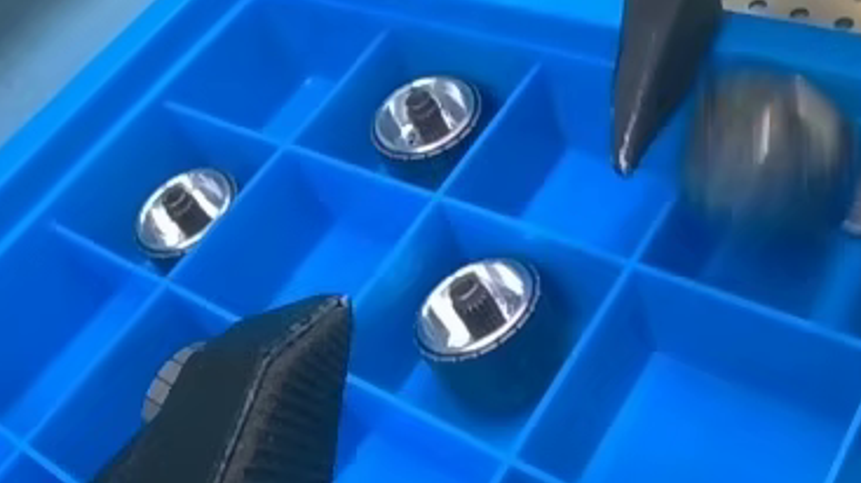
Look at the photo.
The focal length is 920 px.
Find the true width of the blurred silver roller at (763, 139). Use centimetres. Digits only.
3.6

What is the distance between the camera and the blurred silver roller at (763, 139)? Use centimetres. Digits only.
19.9

